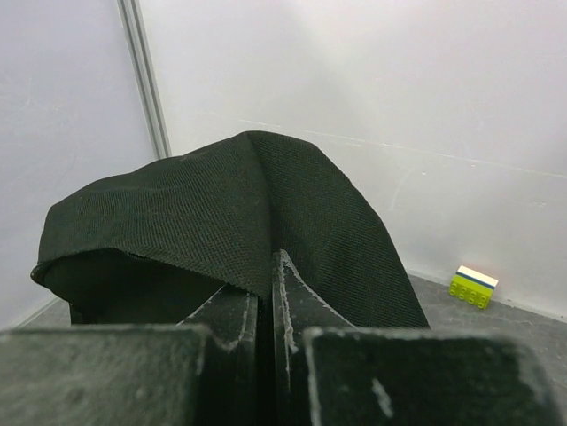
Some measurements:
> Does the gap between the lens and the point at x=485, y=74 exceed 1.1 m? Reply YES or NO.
NO.
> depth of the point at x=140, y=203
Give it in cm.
Roughly 13.8 cm.
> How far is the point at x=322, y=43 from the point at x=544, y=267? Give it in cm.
Roughly 51.5 cm.
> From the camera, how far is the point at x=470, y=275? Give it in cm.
Roughly 67.9 cm.
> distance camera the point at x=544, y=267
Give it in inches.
Roughly 24.8 in.
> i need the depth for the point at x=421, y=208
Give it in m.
Roughly 0.689 m.
